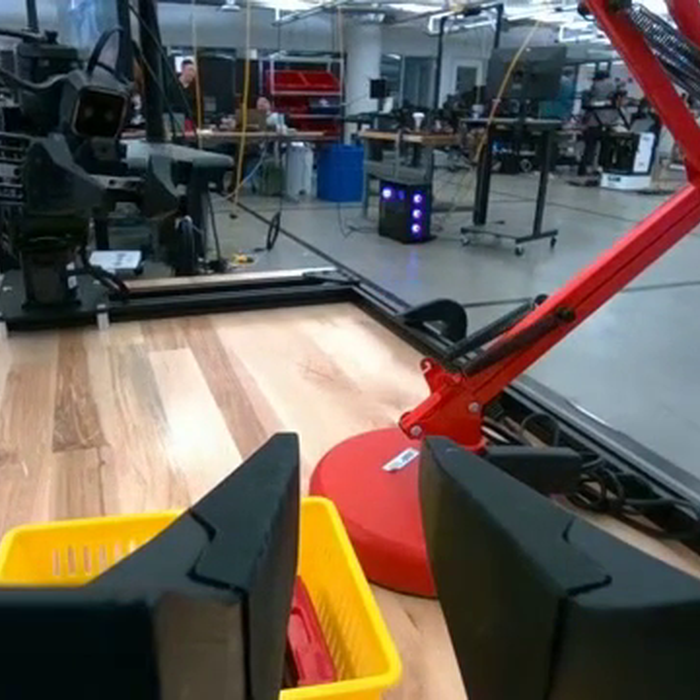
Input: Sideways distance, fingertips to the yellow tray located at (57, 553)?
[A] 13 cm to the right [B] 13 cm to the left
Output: B
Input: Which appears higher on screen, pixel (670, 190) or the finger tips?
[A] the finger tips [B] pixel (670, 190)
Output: B
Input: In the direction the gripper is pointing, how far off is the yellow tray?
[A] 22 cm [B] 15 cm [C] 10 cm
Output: B
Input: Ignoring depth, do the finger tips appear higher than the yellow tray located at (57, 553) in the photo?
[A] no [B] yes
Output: B
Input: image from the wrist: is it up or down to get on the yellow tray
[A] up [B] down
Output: B
